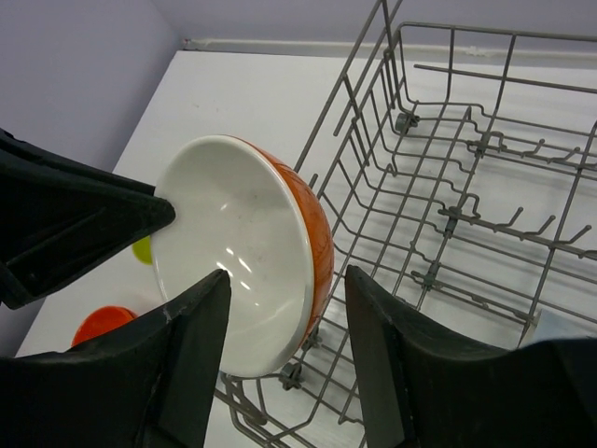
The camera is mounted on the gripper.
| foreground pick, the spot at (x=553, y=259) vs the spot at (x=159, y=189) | The spot at (x=159, y=189). |
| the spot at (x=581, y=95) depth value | 47.6 cm. |
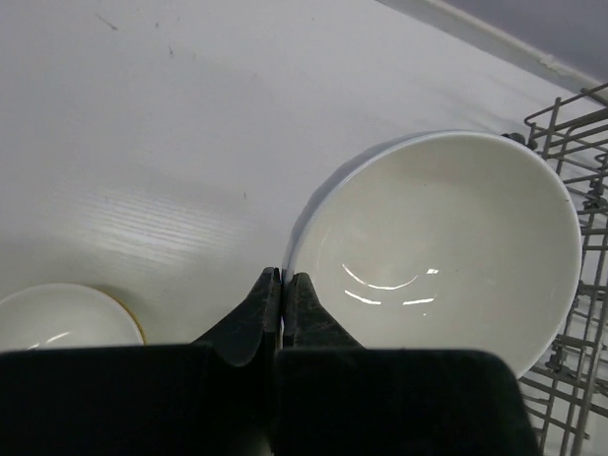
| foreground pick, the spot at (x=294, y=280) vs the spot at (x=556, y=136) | The spot at (x=294, y=280). |
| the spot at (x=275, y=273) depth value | 13.7 cm. |
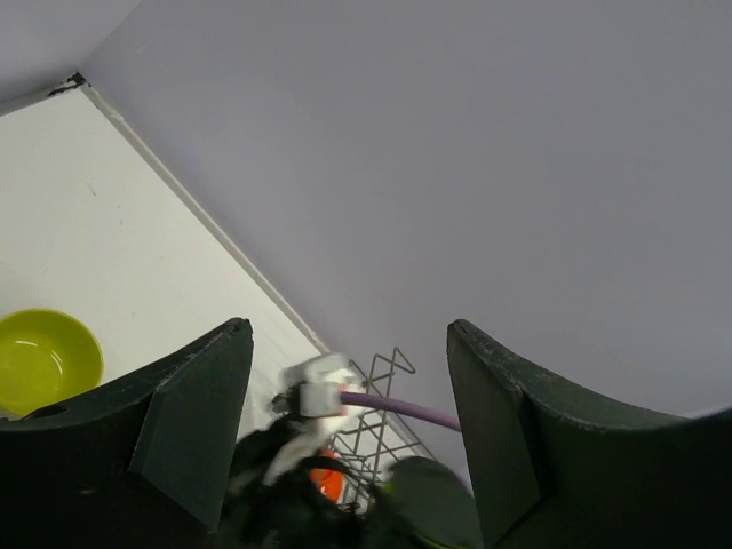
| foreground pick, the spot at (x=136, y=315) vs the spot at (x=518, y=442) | The spot at (x=518, y=442). |
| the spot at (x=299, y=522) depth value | 27.2 cm. |
